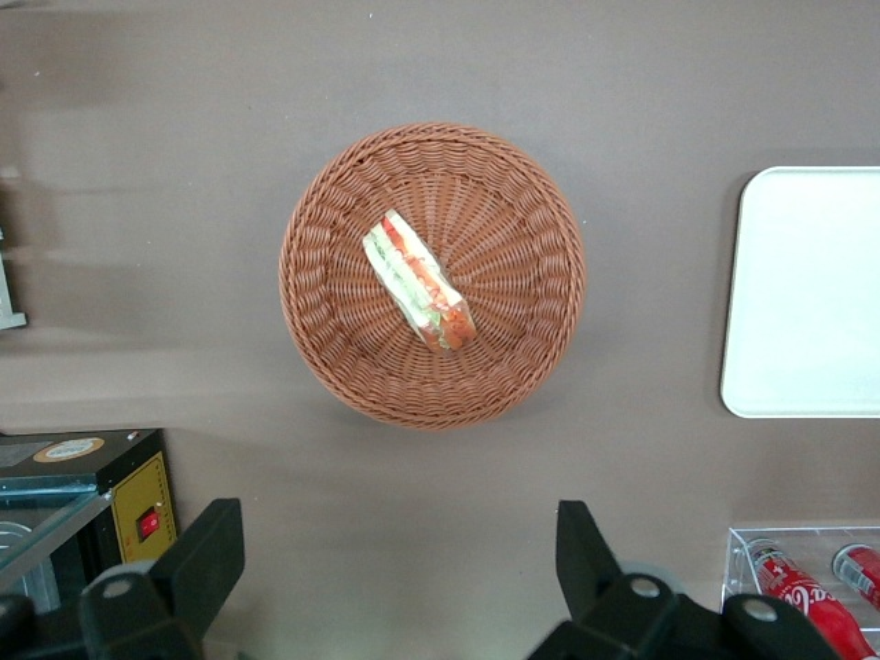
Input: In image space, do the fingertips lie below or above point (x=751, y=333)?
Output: Below.
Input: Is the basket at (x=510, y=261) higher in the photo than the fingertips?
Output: Yes.
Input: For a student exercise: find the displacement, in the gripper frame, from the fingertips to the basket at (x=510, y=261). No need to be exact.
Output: Right by 8 centimetres / up by 6 centimetres / forward by 40 centimetres.
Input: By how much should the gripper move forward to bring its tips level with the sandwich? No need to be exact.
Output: About 31 centimetres.
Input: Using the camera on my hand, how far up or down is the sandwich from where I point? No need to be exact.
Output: Up by 5 centimetres.
